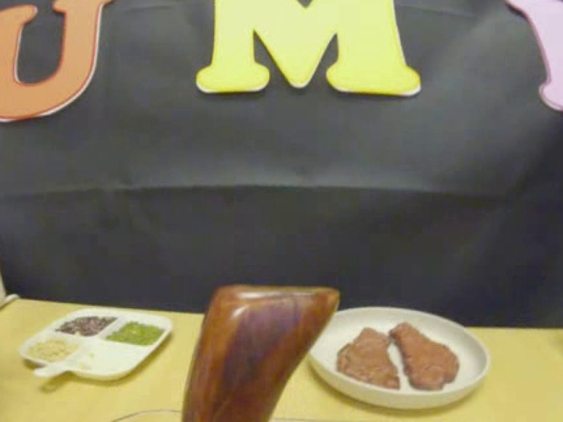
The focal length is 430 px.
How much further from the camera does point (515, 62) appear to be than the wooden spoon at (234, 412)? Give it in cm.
55 cm

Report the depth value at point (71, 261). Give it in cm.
64 cm

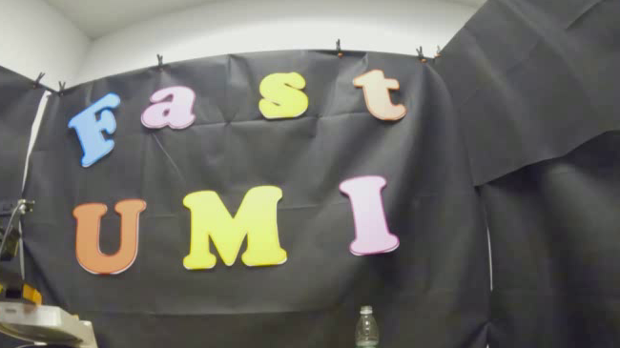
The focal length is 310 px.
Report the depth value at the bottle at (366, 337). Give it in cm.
67 cm

